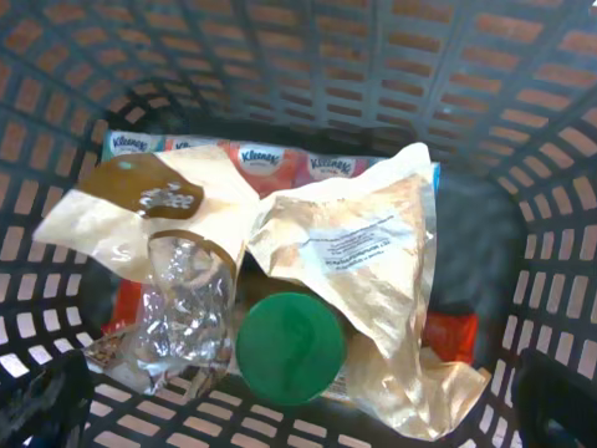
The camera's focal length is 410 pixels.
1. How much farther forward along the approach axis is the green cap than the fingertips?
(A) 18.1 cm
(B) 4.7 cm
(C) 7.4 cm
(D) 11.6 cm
(D) 11.6 cm
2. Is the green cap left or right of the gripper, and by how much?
left 0.9 cm
